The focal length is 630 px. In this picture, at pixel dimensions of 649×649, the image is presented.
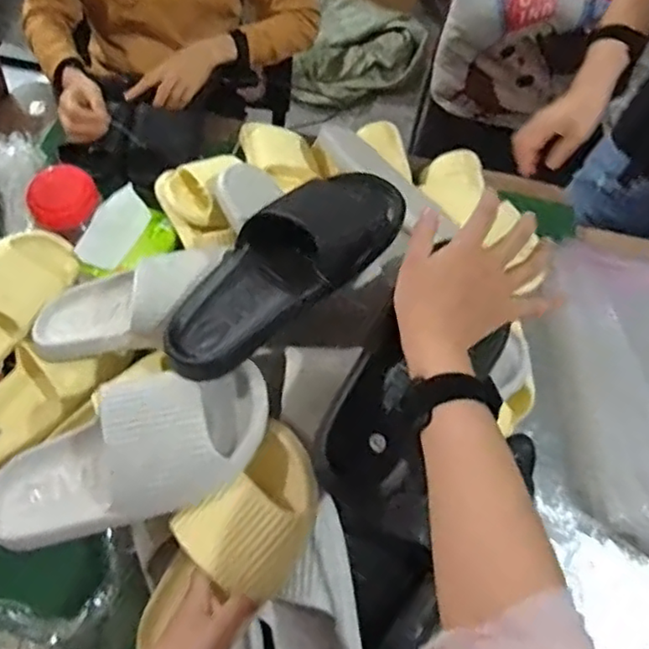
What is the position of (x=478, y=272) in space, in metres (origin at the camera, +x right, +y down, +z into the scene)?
(0.115, -0.041, 0.489)

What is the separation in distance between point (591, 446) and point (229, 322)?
0.458 m

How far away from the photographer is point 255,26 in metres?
1.018

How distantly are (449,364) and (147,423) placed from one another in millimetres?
265

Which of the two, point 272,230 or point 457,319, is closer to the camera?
point 457,319

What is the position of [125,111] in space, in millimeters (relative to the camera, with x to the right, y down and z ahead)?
(-308, -330, 935)

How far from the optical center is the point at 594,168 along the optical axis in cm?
103.7

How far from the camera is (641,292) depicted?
845mm

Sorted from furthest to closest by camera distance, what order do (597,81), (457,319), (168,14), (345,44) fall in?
(345,44)
(168,14)
(597,81)
(457,319)

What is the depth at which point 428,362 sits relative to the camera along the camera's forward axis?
0.456m

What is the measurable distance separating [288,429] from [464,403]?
0.204 m

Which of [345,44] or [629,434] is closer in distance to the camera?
[629,434]

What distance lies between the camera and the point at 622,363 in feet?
2.664

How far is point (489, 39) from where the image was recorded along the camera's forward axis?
128.6cm

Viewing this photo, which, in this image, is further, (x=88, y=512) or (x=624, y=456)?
(x=624, y=456)

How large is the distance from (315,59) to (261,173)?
4.272ft

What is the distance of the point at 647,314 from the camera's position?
2.732 ft

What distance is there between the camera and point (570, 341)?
830mm

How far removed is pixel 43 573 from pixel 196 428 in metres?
0.263

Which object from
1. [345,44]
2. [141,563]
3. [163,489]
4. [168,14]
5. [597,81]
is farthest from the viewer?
[345,44]

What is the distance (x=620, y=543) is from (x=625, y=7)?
645 mm

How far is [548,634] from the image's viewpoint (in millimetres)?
317

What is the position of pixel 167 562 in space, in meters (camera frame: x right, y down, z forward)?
(-0.153, 0.226, 0.621)
